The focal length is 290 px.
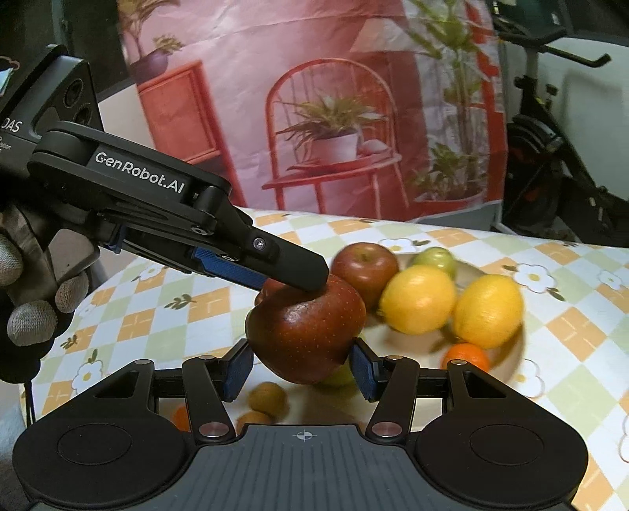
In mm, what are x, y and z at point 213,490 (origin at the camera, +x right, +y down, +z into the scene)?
(-15, 37, 39)

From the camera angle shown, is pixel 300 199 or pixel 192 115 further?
pixel 300 199

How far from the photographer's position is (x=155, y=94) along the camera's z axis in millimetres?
646

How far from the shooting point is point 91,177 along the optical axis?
73 millimetres

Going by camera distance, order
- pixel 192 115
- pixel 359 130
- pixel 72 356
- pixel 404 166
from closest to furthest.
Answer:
1. pixel 72 356
2. pixel 192 115
3. pixel 359 130
4. pixel 404 166

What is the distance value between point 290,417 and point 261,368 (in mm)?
60

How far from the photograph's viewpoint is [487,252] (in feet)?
1.02

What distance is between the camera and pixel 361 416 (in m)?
0.19

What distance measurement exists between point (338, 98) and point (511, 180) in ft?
2.74

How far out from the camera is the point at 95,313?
0.39m

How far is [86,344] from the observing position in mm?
326

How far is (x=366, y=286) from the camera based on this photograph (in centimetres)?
24.0

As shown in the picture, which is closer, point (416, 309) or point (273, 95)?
point (416, 309)

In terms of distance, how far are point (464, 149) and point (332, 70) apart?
555 mm

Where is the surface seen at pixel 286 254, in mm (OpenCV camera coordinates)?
(-7, -9, 129)

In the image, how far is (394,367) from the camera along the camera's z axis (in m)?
0.09

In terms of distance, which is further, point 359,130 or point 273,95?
point 359,130

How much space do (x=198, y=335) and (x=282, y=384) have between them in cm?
12.4

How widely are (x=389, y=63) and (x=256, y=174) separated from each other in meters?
0.55

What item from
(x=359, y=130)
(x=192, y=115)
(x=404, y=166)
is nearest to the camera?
(x=192, y=115)

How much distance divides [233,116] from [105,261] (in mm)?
929

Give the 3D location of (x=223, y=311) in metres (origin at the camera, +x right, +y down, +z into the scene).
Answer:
(-0.090, 0.041, 0.330)

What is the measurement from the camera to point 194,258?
6.75 inches
